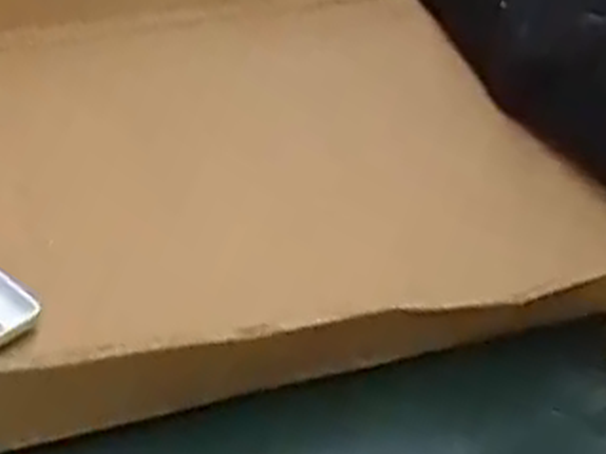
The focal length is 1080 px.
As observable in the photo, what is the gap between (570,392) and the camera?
47.4 cm

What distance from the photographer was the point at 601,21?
1.889 feet

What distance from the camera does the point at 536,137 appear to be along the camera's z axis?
0.602 meters

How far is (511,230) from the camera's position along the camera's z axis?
0.612 m

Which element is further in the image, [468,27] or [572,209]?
[468,27]

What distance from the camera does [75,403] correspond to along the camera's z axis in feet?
1.375

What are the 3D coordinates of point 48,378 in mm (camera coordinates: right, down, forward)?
(-95, 57, 404)

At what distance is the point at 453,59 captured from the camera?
25.34 inches

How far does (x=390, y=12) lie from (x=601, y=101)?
0.161 metres

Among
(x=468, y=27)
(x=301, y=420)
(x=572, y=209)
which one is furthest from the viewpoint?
(x=468, y=27)

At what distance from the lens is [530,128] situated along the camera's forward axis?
0.615 m

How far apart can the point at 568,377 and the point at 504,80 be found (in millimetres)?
207

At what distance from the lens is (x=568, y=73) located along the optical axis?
23.03 inches

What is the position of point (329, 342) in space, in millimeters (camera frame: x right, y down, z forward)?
(11, 47, 439)

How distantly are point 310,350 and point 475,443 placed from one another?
0.083 meters

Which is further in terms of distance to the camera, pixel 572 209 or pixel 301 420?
pixel 572 209

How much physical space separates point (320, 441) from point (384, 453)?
1.07 inches

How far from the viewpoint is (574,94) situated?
581 millimetres

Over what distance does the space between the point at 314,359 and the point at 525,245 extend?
0.692ft

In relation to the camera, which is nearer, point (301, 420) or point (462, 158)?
point (301, 420)

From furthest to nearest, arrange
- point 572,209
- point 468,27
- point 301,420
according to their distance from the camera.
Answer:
point 468,27 > point 572,209 > point 301,420

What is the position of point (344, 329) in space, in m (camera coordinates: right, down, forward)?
(0.017, 0.042, 0.437)

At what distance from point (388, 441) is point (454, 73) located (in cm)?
26.2
